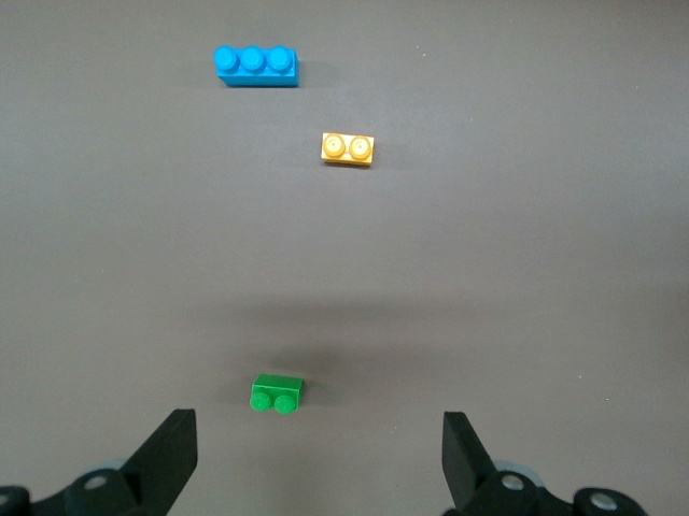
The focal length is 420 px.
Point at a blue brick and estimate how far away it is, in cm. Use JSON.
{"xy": [252, 65], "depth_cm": 47.8}
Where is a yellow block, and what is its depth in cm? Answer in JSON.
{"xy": [348, 149], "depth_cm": 49.9}
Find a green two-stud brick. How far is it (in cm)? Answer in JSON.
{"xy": [276, 391], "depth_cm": 54.6}
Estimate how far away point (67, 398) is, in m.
0.591
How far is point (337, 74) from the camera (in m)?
0.529
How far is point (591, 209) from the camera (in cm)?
55.0
